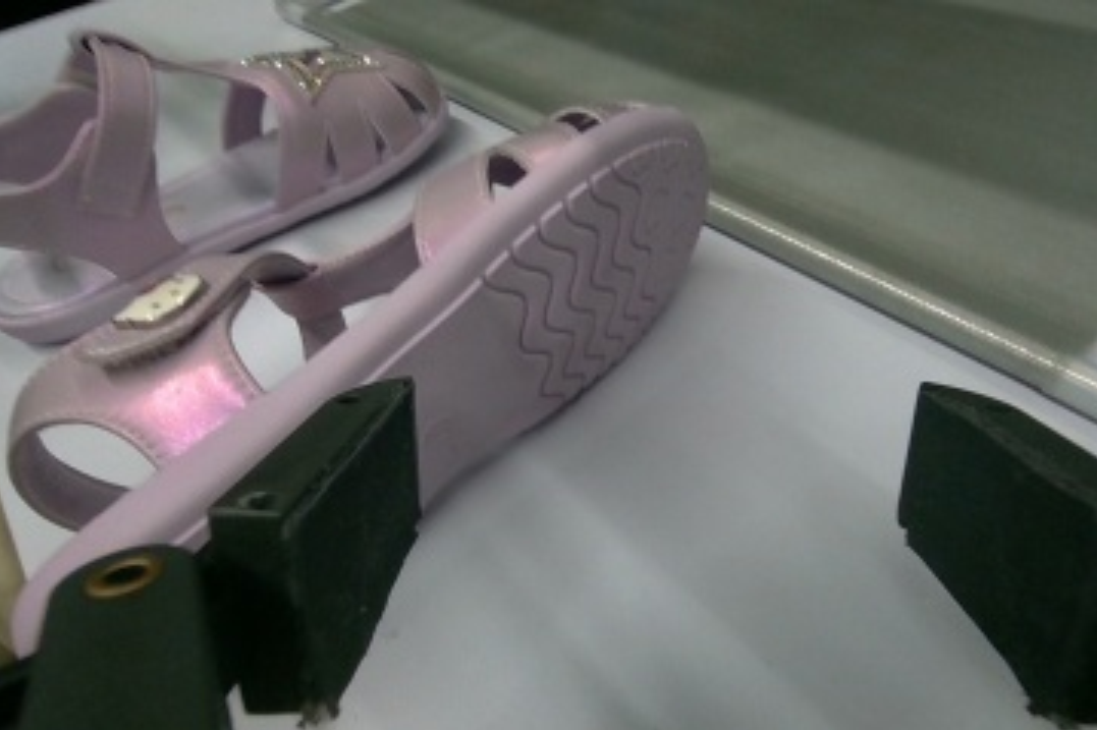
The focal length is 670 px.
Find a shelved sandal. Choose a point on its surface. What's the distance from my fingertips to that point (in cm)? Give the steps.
Where the fingertips would meet: at (647, 405), depth ≈ 11.2 cm
Shelved sandal: at (530, 267), depth ≈ 13.2 cm
Forward = object depth − fingertip depth = 13.2 − 11.2 = 2.0 cm
Right of the fingertips ≈ -2.2 cm
Down from the fingertips ≈ -2.6 cm
Distance = √(forward² + right² + down²) = √(2.0² + (-2.2)² + (-2.6)²) = 3.9 cm
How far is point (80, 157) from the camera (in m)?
0.200
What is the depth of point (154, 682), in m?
0.047
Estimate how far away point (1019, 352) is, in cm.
16.5
